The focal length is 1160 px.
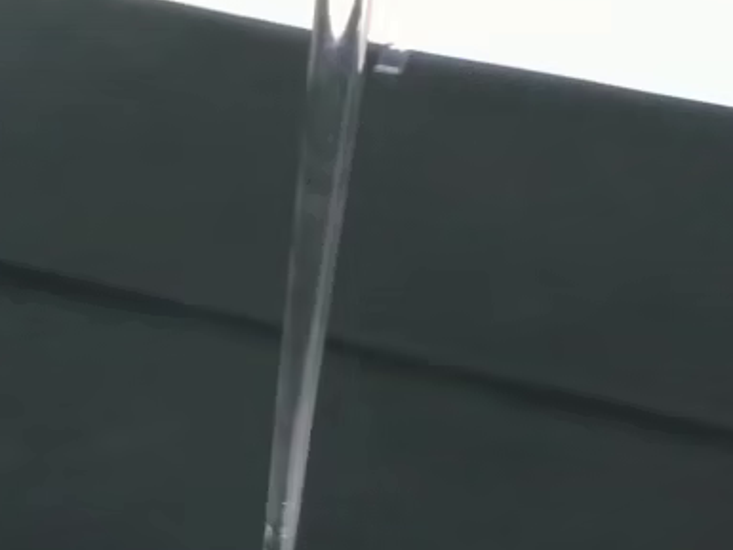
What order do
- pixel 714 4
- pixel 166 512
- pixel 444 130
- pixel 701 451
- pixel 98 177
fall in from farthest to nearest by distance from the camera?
pixel 714 4
pixel 444 130
pixel 98 177
pixel 701 451
pixel 166 512

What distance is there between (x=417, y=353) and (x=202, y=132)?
23.9cm

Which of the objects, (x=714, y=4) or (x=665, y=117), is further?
(x=714, y=4)

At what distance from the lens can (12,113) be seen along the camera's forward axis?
2.463 feet

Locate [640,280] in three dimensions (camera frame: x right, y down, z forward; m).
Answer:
(0.157, 0.004, 0.677)

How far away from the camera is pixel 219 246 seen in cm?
66.3

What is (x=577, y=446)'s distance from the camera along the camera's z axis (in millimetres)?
569

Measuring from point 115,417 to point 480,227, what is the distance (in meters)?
0.261

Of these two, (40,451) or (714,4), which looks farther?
(714,4)

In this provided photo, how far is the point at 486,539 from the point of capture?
51.8 centimetres

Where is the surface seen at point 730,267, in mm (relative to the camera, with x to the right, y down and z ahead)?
(212, -4, 695)

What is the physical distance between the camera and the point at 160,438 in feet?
1.786

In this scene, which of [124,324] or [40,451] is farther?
[124,324]

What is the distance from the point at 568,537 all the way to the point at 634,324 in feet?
0.532

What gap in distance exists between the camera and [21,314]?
1.976 ft

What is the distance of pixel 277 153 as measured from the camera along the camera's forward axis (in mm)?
744

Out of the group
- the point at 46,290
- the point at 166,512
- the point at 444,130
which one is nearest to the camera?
the point at 166,512

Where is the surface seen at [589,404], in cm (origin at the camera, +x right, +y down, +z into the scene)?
(11.3, 6.6, 59.3)

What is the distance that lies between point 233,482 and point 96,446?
68mm

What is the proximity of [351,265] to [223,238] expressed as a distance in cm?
7.6

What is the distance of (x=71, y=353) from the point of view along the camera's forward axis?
0.583 metres

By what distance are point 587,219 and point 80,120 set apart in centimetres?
32.7

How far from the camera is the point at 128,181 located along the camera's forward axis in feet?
2.311
